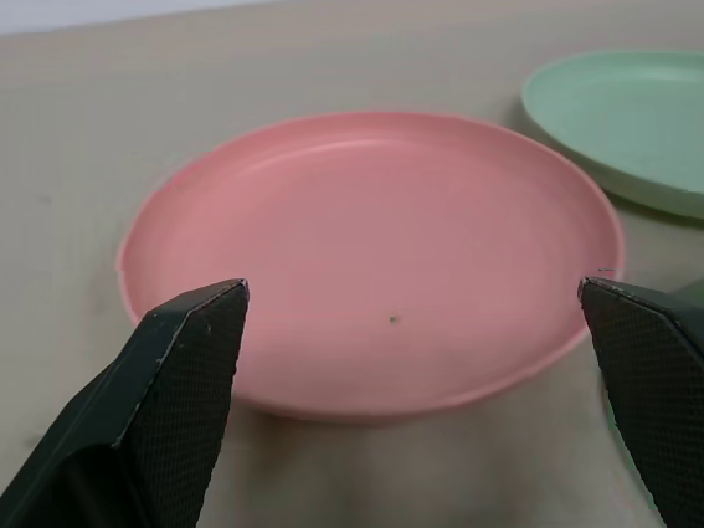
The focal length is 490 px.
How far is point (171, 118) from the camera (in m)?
0.322
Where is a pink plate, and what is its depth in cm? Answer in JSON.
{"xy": [371, 251], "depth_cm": 20.8}
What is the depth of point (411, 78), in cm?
36.2
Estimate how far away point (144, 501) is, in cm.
6.1
